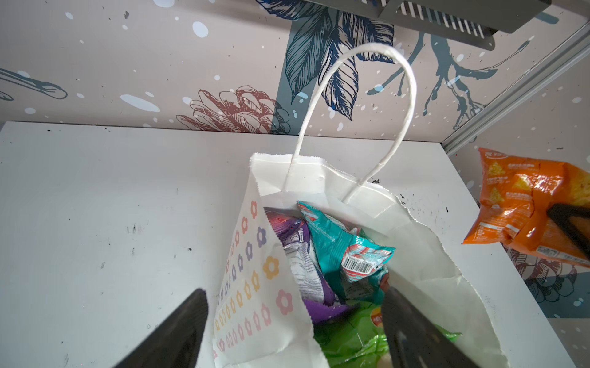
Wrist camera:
Input: Depth estimate for the surface at x=257, y=233, please. (in inches) Just the number.
Output: 6.4
Input: From the teal packet @ x=338, y=248, how far is the purple packet @ x=296, y=251, in inches? Just the number.
Output: 1.9
Input: Now find how far the surface at x=345, y=68 is from the green packet @ x=351, y=340. (in inches) Just the number.
Output: 18.1
Input: How far into the scene is the green packet @ x=351, y=340, counting from the camera, in inches? Just the number.
Output: 7.2
Input: Judging by depth only, is the teal packet @ x=338, y=248 nearer to the viewer than the surface at x=74, y=273? Yes or no?
Output: yes
Input: Is the surface at x=214, y=19 set back farther from the camera than the purple packet @ x=296, y=251? Yes or no?
Output: yes
Input: Work out which of the surface at x=345, y=68 and the surface at x=446, y=107 is closer to the camera.
Output: surface at x=345, y=68
Input: is the surface at x=391, y=255 closer than 20 inches to the camera
Yes or no?
Output: yes
